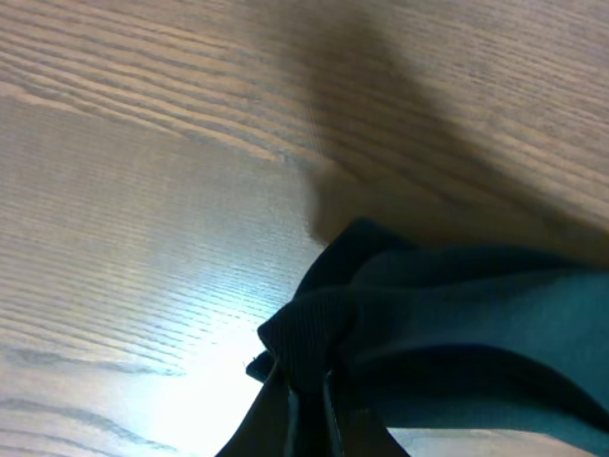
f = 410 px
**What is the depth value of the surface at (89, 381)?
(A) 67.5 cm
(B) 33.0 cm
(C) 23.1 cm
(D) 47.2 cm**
B

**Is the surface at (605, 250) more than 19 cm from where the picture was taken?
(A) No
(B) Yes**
B

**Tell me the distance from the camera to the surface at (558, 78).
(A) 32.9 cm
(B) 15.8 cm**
A

